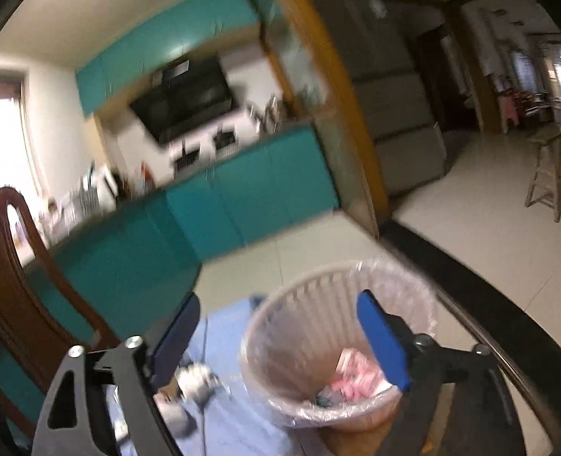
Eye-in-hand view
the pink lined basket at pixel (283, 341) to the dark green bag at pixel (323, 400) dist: 0.14 m
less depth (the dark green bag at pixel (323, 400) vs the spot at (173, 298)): the dark green bag at pixel (323, 400)
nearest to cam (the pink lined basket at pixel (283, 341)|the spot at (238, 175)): the pink lined basket at pixel (283, 341)
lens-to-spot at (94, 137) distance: 1.47 m
